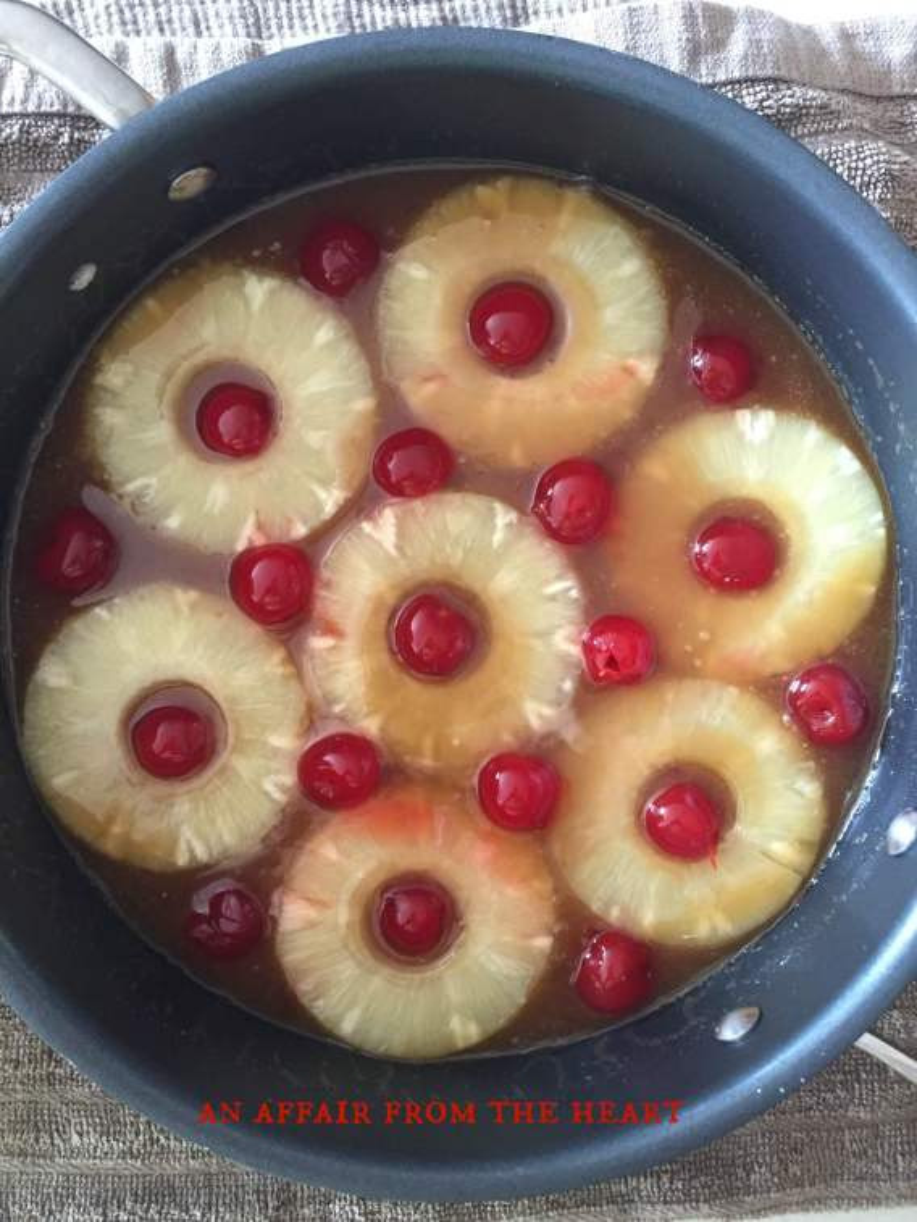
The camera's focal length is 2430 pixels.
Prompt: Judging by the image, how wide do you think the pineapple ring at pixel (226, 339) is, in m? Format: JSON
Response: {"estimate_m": 0.080}

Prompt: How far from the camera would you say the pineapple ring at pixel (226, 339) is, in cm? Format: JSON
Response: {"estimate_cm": 67.6}

